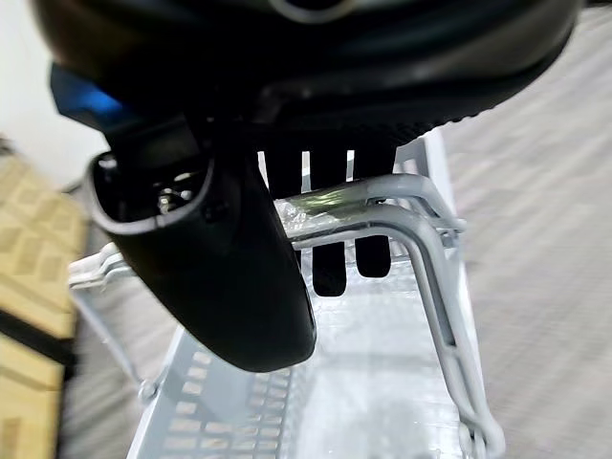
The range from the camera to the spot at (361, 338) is 14.8 inches.
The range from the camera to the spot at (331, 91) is 2.0 inches.
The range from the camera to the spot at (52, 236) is 54.1 inches.
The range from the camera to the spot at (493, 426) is 5.1 inches.
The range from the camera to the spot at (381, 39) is 1.7 inches.
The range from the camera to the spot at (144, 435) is 9.0 inches.
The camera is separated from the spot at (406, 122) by 2.3 inches.
